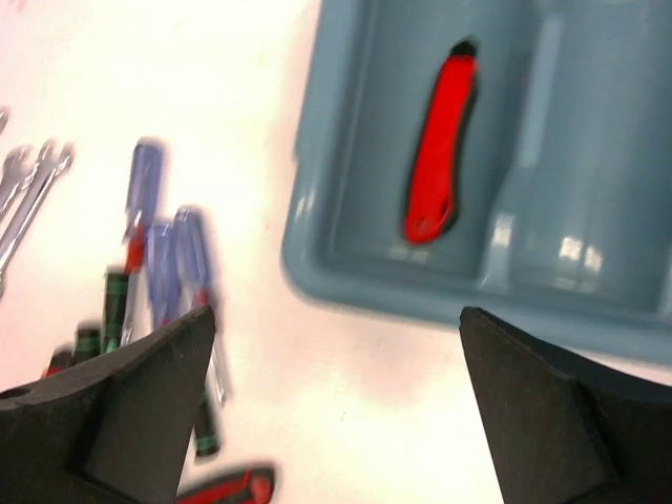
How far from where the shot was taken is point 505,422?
0.111 metres

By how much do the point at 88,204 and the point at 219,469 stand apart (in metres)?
0.243

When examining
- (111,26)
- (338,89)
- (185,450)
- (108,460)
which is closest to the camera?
(108,460)

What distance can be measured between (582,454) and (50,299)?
38.8 cm

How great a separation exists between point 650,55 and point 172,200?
0.384 m

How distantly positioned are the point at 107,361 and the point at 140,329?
0.871 feet

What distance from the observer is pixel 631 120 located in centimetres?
30.5

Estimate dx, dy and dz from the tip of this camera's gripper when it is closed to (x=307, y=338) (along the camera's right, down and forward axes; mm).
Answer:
(-25, 43, 181)

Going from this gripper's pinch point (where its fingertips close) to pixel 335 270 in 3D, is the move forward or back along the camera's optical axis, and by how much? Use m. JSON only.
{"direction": "forward", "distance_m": 0.095}

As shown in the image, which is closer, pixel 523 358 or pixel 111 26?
pixel 523 358

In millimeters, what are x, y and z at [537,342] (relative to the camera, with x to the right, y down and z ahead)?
(51, 23, 107)

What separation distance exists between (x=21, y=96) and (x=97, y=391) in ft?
1.233

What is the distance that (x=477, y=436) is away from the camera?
0.324 metres

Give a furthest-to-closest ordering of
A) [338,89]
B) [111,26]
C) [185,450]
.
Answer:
[111,26], [338,89], [185,450]

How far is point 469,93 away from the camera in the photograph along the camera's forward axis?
0.302m

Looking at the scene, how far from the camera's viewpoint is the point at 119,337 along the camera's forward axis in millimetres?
330

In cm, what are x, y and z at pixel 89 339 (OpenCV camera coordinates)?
(-19.9, 6.7, 32.4)

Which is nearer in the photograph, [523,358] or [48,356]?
[523,358]

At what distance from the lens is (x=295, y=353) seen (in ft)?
1.084

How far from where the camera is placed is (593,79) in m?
0.310

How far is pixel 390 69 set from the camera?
0.311 meters

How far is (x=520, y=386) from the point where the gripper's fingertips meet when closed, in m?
0.067

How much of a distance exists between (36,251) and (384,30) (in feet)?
1.079

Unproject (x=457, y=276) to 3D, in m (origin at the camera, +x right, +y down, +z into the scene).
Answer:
(0.083, 0.015, 0.295)

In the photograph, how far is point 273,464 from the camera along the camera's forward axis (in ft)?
1.086

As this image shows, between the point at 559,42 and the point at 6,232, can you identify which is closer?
the point at 559,42

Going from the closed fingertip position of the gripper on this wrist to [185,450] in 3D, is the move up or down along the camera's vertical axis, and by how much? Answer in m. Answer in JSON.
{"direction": "down", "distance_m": 0.036}
